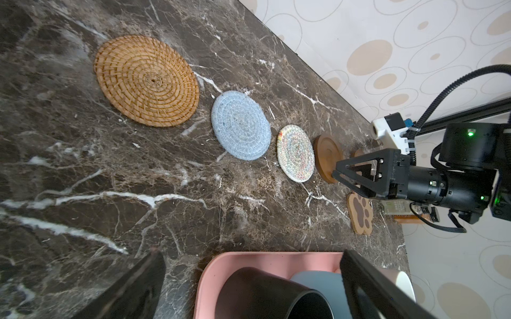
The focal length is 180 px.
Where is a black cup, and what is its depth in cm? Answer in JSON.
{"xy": [265, 295], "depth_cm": 16.5}
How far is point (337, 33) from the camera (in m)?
0.43
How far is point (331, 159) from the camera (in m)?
0.41
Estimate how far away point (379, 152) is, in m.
0.28
